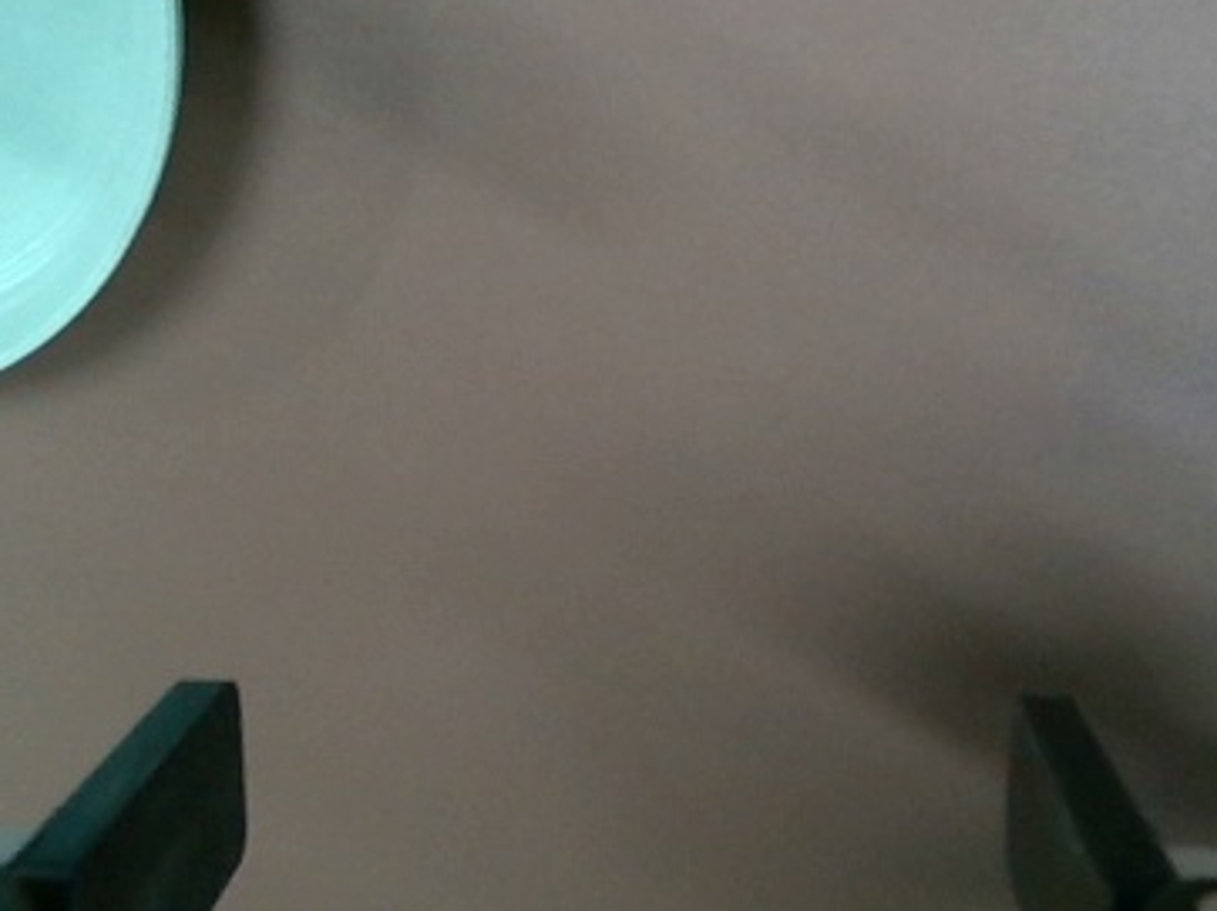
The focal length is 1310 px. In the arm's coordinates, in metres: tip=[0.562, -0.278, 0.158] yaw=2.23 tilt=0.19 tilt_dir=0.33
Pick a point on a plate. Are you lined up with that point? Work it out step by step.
Plate: pixel (31, 226)
Where the gripper would land: (708, 352)
Error right in the picture ≈ -0.163 m
Error up in the picture ≈ 0.034 m
Picture right, in the arm's axes = (cos(yaw), sin(yaw)) = (cos(2.23), sin(2.23)) = (-0.612, 0.790)
Picture up, in the arm's axes = (-sin(yaw), cos(yaw)) = (-0.790, -0.612)
Move = error right · picture right + error up · picture up = -0.163 · (-0.612, 0.790) + 0.034 · (-0.790, -0.612) = (0.073, -0.150) m
New position = tip + move = (0.562, -0.278) + (0.073, -0.150) = (0.635, -0.428) m
Distance to move = √(0.073² + (-0.150)²) = 0.167 m
Lined up (within 0.02 m)? 0.167 ≥ 0.02, so no
